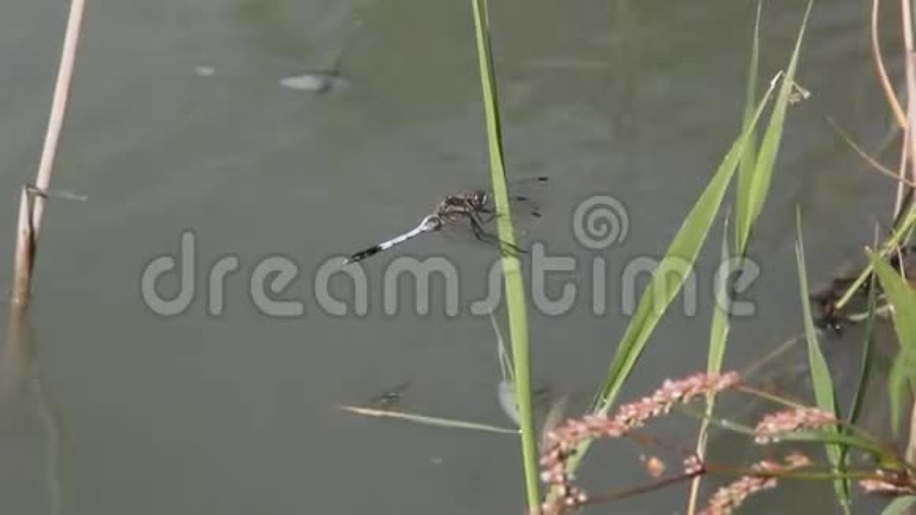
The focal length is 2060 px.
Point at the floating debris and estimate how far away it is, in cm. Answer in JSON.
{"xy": [316, 82], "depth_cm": 80.5}
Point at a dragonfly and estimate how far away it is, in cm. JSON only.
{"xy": [458, 217], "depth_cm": 72.8}
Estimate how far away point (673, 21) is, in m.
0.852
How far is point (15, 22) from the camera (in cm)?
80.4
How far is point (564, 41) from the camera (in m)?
0.839
